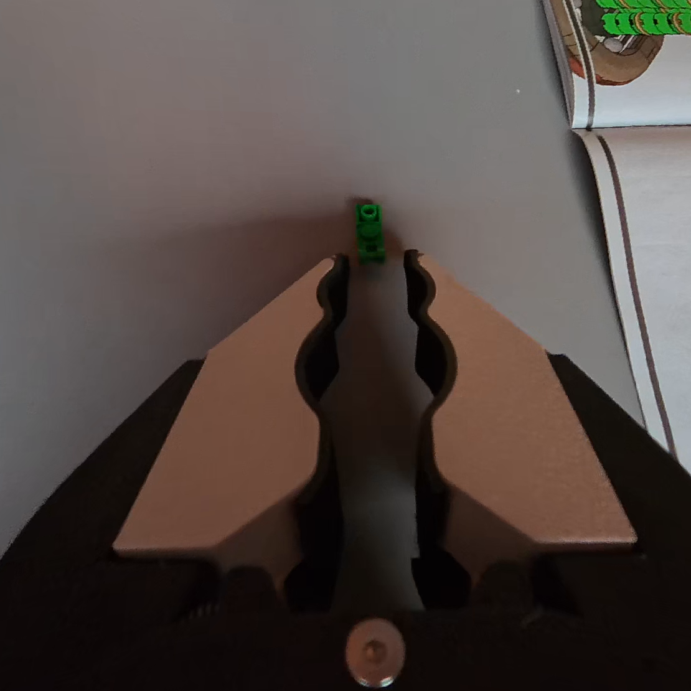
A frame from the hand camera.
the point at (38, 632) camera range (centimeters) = 6.2
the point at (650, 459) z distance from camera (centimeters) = 7.3
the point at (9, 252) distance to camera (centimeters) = 15.6
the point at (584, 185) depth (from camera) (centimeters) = 16.3
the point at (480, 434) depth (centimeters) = 7.9
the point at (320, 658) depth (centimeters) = 5.3
